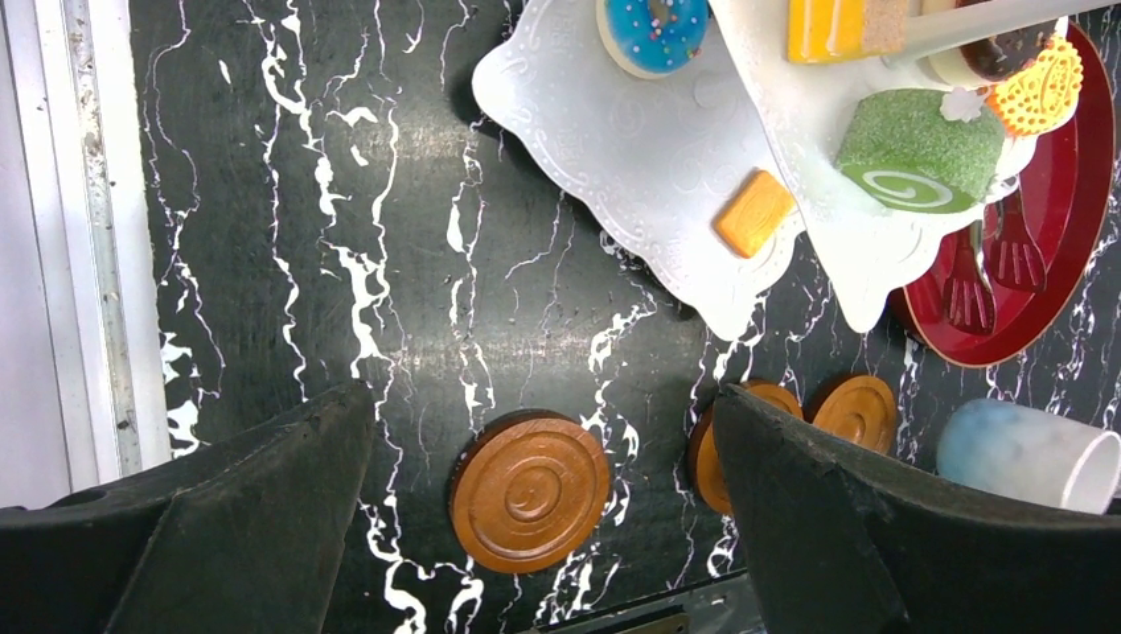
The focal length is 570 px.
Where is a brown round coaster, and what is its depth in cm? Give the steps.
Pixel: (530, 485)
Edge pixels: (479, 563), (577, 424)
Size in pixels = sqrt((577 - 479)**2 + (563 - 424)**2) = 170 px
Physical size ~ 10.9 cm
Depth = focal length * physical size / size in pixels = 570 * 10.9 / 170 = 36.5 cm
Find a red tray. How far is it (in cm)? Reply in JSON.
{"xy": [1068, 172], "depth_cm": 55.7}
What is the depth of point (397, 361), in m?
0.329
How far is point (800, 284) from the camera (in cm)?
44.5
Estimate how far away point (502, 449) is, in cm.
35.8
